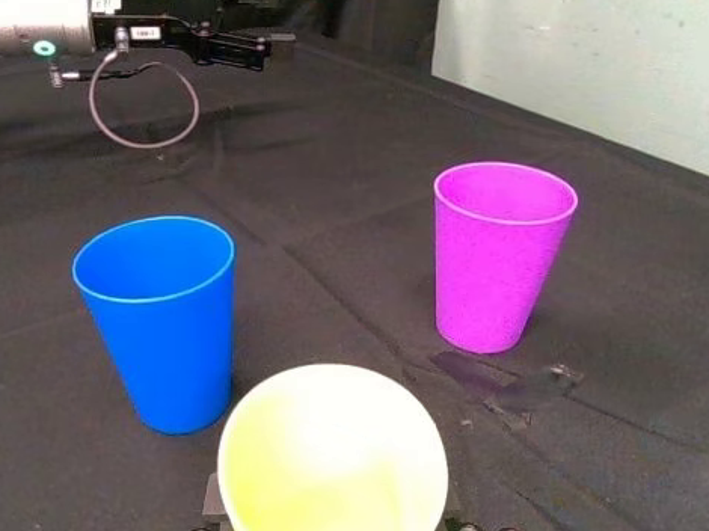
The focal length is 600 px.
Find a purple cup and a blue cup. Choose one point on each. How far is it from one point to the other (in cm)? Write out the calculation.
Purple cup: pixel (507, 239), depth ~ 25.4 cm
Blue cup: pixel (156, 276), depth ~ 27.3 cm
Gap in the image plane ~ 15.5 cm
Depth gap = 27.3 - 25.4 = 1.9 cm
Distance = sqrt(gap in the image plane**2 + depth gap**2) = sqrt(15.5**2 + 1.9**2) = 15.6 cm
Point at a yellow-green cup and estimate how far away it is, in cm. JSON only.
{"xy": [334, 477], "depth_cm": 17.7}
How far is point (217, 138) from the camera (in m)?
0.559
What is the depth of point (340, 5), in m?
0.955
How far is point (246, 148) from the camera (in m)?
0.537
